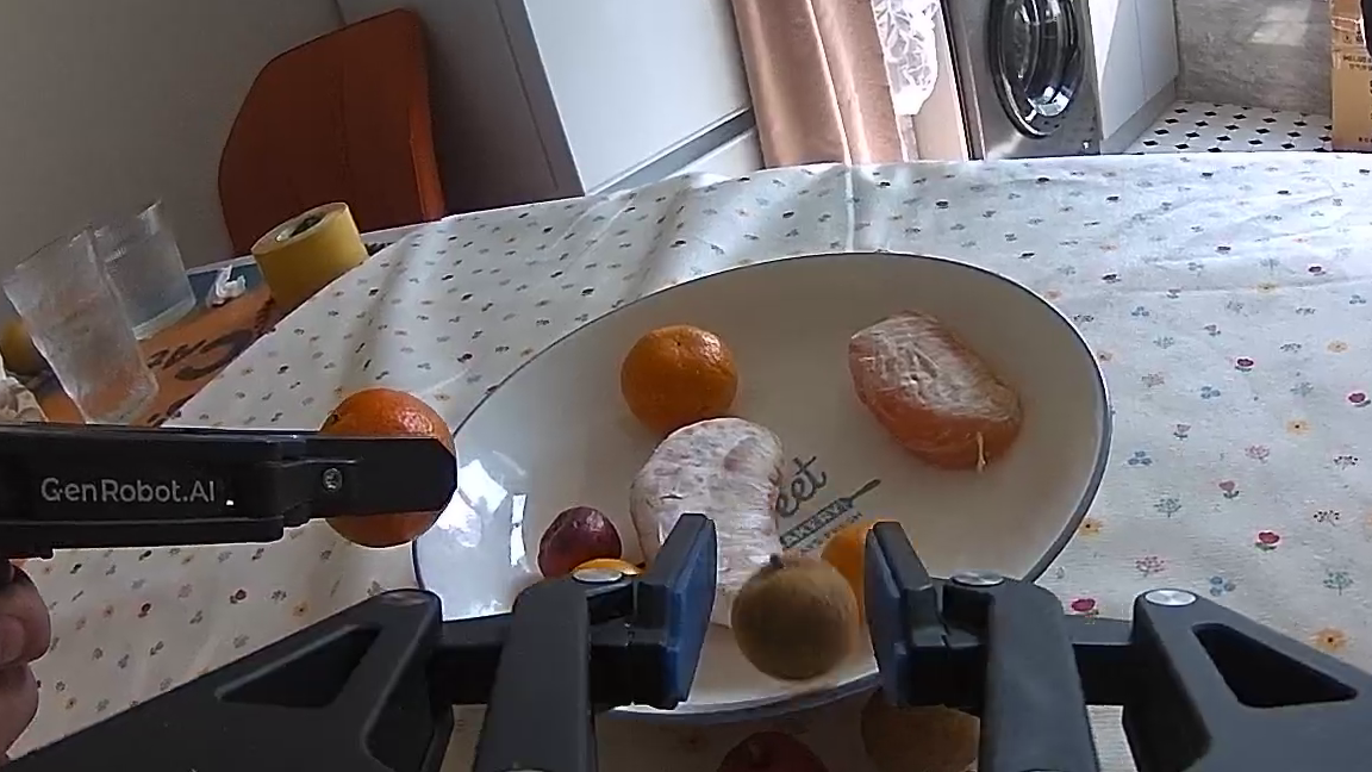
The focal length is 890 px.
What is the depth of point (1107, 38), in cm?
213.1
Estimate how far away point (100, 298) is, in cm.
44.8
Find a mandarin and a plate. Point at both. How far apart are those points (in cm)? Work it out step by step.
Mandarin: pixel (679, 375), depth: about 30.4 cm
Plate: pixel (1060, 373), depth: about 25.7 cm
Gap in the image plane: about 11.9 cm
Depth gap = 30.4 - 25.7 = 4.7 cm
Distance = sqrt(gap in the image plane^2 + depth gap^2) = sqrt(11.9^2 + 4.7^2) = 12.8 cm
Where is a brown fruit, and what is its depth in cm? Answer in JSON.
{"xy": [917, 736], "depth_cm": 17.9}
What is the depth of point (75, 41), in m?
0.96
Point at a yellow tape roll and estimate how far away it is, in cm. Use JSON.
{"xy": [310, 254], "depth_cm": 55.6}
